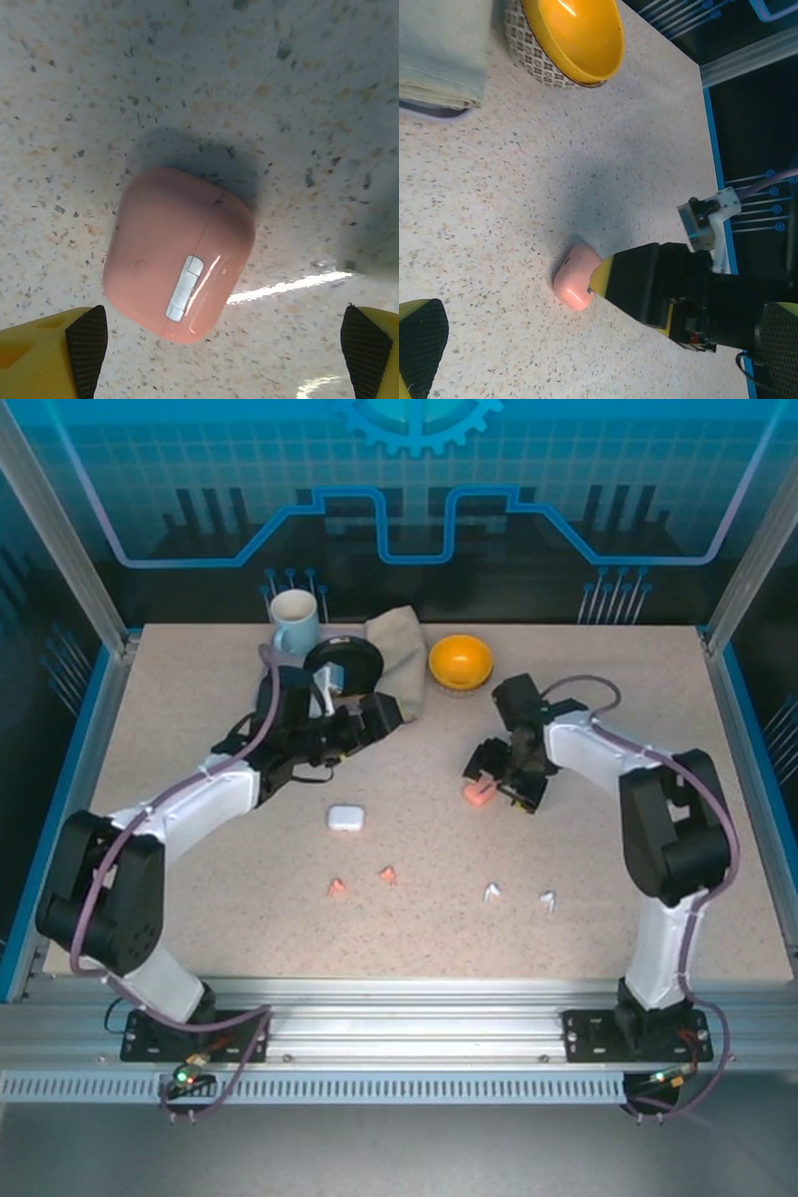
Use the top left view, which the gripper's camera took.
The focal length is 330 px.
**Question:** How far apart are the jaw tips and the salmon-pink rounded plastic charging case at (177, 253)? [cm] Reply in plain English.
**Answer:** The salmon-pink rounded plastic charging case at (177, 253) is located 2.4 centimetres from the end effector's fingertips.

